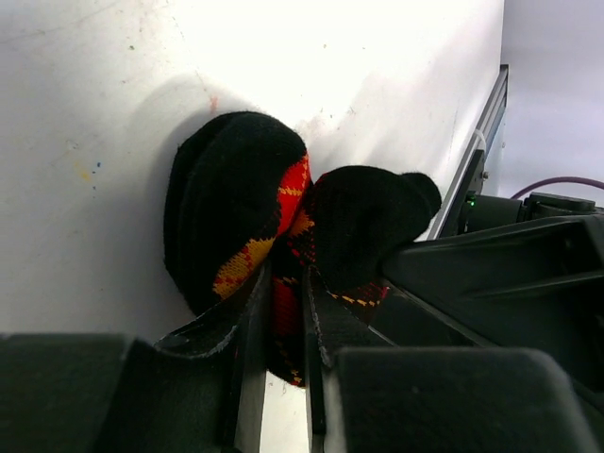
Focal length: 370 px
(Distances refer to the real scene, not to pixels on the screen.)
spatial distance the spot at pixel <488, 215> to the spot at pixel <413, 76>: 8.7 inches.
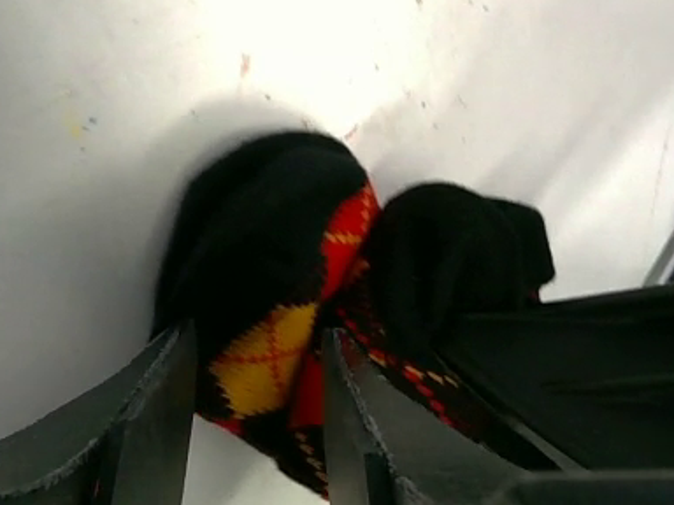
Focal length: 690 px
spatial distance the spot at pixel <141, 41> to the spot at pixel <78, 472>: 3.9 inches.
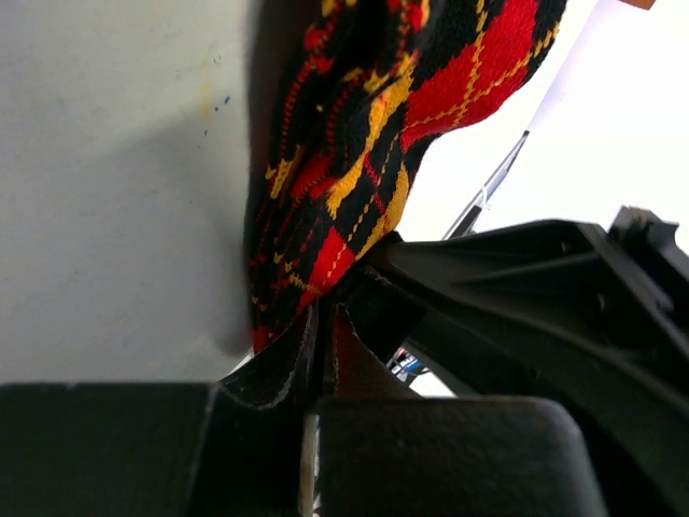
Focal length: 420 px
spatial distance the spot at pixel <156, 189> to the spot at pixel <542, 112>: 24.8 inches.
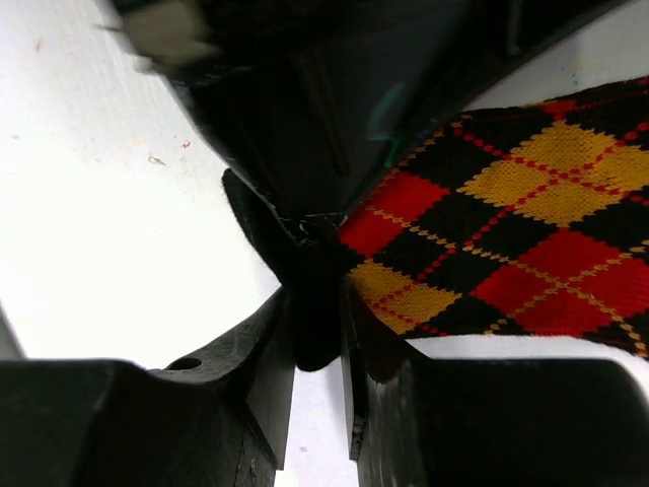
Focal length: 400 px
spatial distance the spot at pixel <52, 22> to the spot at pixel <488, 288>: 7.2 inches.
